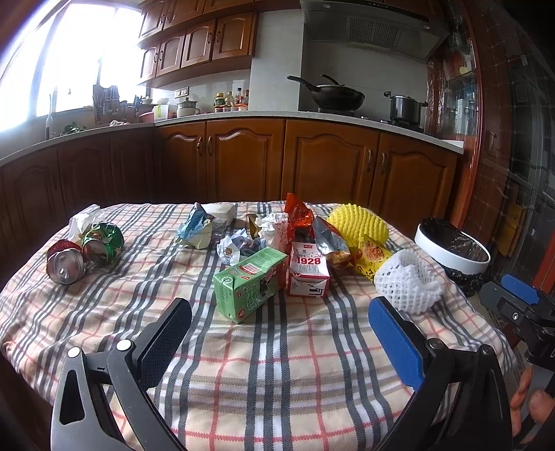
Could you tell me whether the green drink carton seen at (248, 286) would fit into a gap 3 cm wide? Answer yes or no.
no

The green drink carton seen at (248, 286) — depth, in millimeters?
Roughly 195 mm from the viewpoint.

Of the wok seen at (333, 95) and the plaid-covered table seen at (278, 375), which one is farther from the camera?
The wok is the more distant one.

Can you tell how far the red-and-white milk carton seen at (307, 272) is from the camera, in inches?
9.1 in from the camera.

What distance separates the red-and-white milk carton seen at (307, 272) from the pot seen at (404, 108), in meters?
Just about 1.202 m.

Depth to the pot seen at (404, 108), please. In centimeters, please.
Approximately 90.3 cm.

